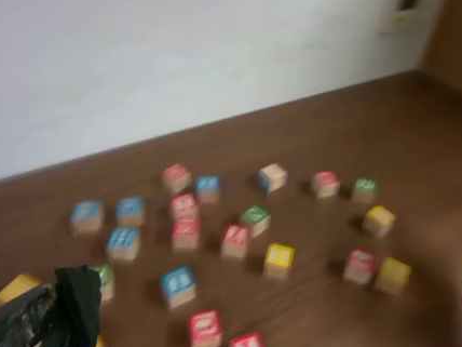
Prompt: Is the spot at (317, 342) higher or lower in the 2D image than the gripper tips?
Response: In the 2D image, the spot at (317, 342) appears lower than the gripper tips.

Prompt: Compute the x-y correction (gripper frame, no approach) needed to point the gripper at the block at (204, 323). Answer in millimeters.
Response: You'd move 73 millimeters left and 259 millimeters down.

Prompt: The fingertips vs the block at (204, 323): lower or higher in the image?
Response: The fingertips are higher in the image.

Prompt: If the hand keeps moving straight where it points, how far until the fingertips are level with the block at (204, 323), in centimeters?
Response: About 19.3 centimeters along the axis.

